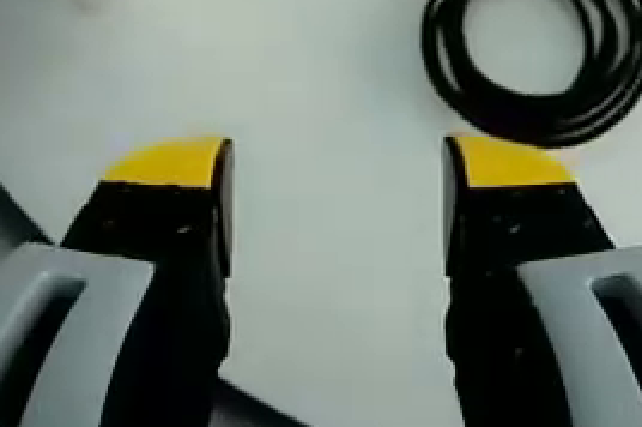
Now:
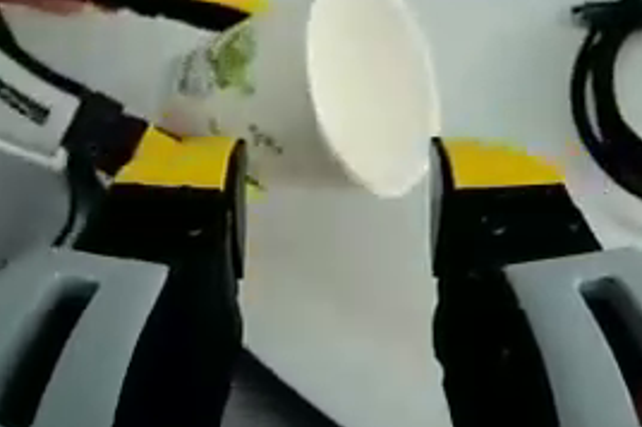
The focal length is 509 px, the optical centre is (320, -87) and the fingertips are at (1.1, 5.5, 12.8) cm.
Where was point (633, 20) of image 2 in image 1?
out of view
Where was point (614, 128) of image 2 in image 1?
[468, 77]
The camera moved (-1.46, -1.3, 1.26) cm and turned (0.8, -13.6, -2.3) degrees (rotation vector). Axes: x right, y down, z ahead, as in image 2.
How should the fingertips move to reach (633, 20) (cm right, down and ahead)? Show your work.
Same point in image 1: out of view, so can't triangulate
Estimated depth ≈ 19.7 cm
Right of the camera ≈ 14.3 cm
Down from the camera ≈ 4.9 cm
Offset = (right, down, depth) − fingertips = (14.3, 4.9, 19.7) − (1.1, 5.5, 12.8) = (13.2, -0.6, 6.9) cm
Between the fingers? no
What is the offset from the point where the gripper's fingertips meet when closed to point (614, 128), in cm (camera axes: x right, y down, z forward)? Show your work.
Same point in image 1: (468, 77)
Lens distortion: too large to triangulate
Estimated depth ≈ 16.7 cm
Right of the camera ≈ 11.9 cm
Down from the camera ≈ 8.7 cm
Offset = (right, down, depth) − fingertips = (11.9, 8.7, 16.7) − (1.1, 5.5, 12.8) = (10.8, 3.2, 3.9) cm
Between the fingers? no
